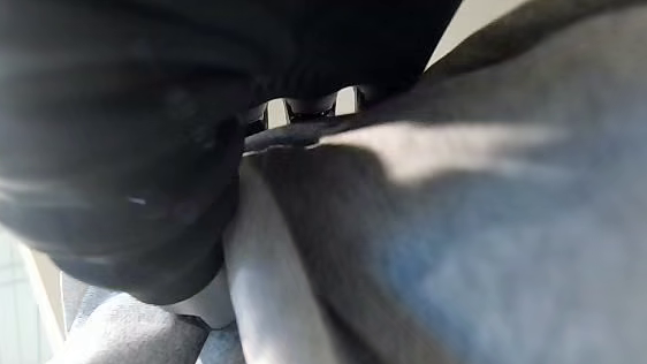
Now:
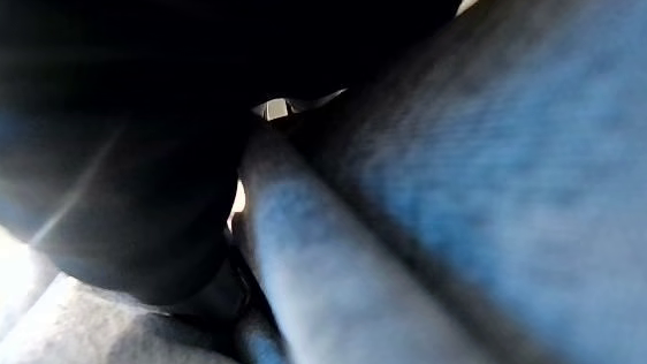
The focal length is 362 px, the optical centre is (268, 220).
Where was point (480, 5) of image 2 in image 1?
on the gripper
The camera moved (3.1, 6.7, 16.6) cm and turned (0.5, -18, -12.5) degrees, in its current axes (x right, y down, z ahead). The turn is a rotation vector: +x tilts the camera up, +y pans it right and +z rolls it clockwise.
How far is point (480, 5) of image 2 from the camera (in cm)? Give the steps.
In image 1: it moves with the camera, so can't triangulate
Estimated depth ≈ 6.9 cm
